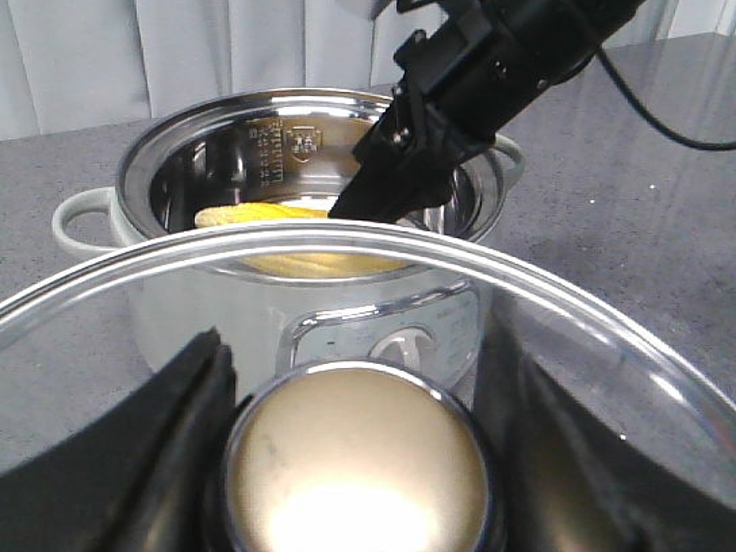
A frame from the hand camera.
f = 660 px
depth from camera for point (27,16)
A) 622 millimeters
B) 1140 millimeters
A
Roughly how far is point (15,261) from point (513,342) in the actual scene?
A) 851 millimeters
B) 520 millimeters
B
Tell me how far into the scene point (513,342) sits, measured from the camera.
A) 32 millimeters
B) 60 millimeters
C) 113 millimeters
D) 213 millimeters
C
